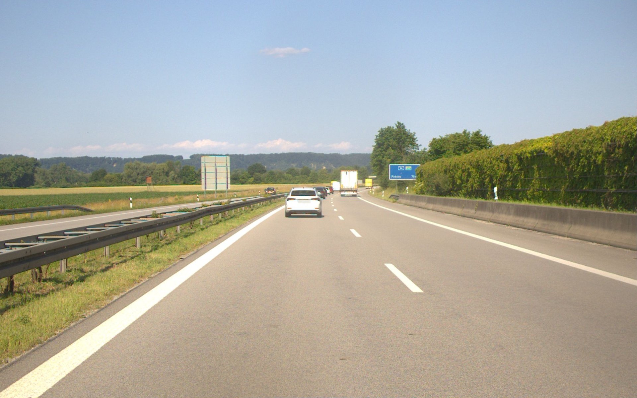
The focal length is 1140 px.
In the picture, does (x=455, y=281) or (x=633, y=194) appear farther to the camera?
(x=633, y=194)

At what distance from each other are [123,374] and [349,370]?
188 cm

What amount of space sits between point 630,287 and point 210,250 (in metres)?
11.3

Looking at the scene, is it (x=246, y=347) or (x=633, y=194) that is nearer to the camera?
(x=246, y=347)

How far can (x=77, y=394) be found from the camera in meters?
8.46

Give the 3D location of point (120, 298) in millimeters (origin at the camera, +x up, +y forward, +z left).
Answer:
(-1407, 15501, 2669)

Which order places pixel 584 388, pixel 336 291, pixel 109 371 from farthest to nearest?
1. pixel 336 291
2. pixel 109 371
3. pixel 584 388

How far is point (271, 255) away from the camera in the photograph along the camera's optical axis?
978 inches

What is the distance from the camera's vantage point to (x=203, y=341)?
11.4m

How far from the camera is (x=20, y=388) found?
28.8ft

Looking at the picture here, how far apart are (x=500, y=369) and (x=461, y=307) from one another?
4.86 meters

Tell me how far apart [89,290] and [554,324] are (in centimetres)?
665

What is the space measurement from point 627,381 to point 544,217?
104ft

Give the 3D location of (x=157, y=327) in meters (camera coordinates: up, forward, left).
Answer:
(-1.44, 12.42, 1.73)

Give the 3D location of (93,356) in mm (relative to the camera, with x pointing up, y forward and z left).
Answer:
(-1466, 10391, 2037)

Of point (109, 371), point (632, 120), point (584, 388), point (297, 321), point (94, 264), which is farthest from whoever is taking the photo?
point (632, 120)

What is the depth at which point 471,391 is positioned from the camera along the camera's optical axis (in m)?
8.67

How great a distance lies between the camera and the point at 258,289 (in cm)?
1704

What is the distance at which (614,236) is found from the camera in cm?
3023

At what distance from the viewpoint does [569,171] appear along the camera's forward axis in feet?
148

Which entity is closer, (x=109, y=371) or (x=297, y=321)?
(x=109, y=371)

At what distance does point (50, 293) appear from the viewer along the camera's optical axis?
15869 millimetres

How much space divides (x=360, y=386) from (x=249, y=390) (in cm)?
87
